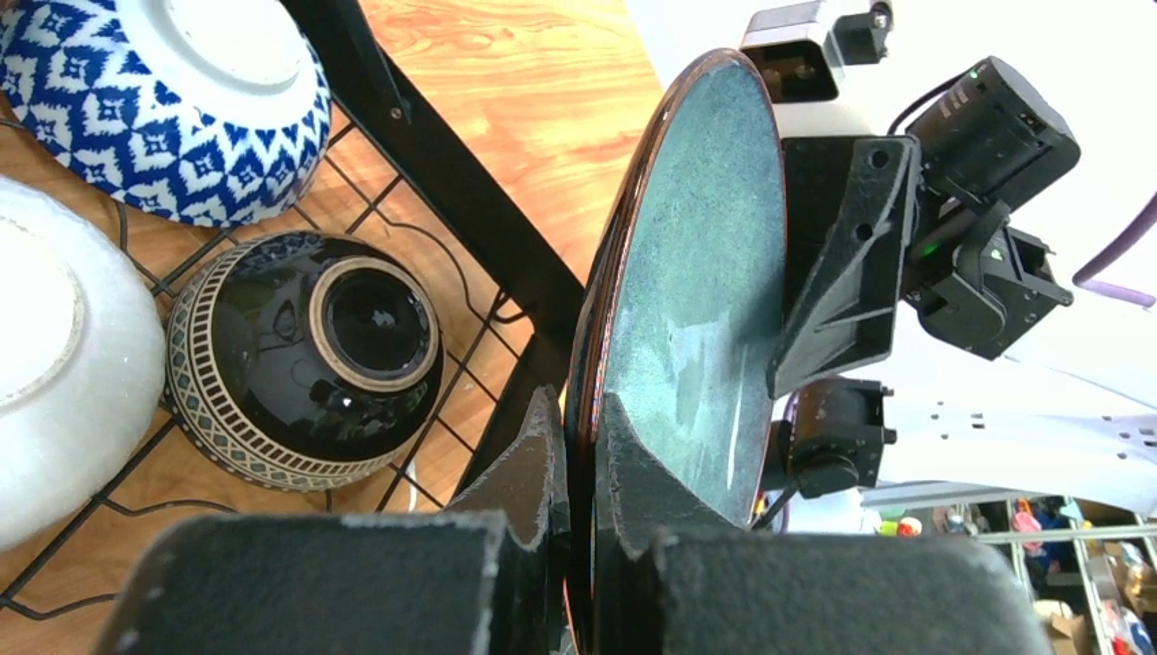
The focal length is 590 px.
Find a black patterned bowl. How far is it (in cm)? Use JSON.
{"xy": [303, 321], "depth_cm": 20.4}
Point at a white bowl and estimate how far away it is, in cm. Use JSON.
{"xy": [82, 337], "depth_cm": 15.4}
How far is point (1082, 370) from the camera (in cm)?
37.6
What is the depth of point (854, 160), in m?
0.260
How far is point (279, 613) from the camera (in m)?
0.031
